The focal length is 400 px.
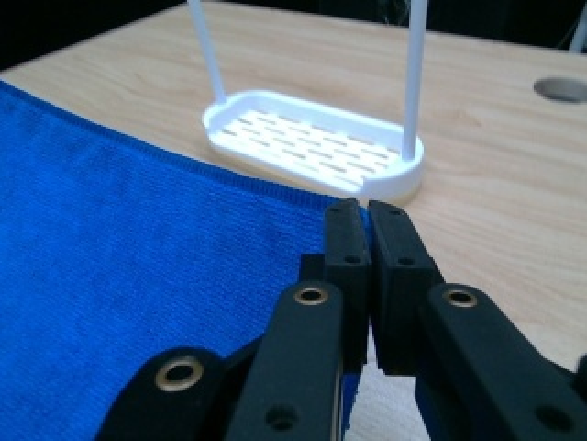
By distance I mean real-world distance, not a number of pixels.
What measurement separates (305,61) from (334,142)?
0.597ft

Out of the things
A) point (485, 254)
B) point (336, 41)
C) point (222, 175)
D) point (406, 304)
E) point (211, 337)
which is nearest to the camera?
point (406, 304)

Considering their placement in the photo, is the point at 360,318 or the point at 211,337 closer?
the point at 360,318

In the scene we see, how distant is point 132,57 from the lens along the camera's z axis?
477 millimetres

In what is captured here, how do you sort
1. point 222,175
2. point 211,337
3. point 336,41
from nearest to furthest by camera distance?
point 211,337 < point 222,175 < point 336,41

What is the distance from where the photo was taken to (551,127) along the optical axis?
0.282m

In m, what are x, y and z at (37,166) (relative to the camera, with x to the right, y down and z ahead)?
(-0.129, -0.028, 0.214)

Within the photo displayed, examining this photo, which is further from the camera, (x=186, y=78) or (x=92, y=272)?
(x=186, y=78)

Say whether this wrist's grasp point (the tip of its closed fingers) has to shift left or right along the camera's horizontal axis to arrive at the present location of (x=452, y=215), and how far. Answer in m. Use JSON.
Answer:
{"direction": "right", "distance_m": 0.075}

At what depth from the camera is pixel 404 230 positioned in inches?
3.44

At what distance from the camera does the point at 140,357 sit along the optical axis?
0.515 ft

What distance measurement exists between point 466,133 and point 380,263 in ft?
0.817

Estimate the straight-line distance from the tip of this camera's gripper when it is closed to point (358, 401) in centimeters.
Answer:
8.4

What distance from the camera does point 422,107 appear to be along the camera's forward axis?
1.063 feet

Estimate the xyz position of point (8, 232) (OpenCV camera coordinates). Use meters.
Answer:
(-0.137, 0.006, 0.205)

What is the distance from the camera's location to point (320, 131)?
0.291 m

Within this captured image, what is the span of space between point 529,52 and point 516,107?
11.9 cm

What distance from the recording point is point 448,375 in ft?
0.195

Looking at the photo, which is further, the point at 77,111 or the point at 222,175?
the point at 77,111

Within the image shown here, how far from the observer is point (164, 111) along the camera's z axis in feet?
1.217

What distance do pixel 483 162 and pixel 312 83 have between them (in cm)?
18.5

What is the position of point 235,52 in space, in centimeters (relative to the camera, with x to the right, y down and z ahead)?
(-6.4, -19.1, 46.0)

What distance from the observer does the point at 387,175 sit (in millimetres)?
222

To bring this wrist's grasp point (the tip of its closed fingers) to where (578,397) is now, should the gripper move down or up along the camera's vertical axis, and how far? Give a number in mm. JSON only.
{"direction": "down", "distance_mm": 17}

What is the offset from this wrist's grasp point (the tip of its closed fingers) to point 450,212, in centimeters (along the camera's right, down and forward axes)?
(7.5, -1.1, 12.0)

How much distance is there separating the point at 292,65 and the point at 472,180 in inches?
9.68

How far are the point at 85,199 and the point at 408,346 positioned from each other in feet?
0.582
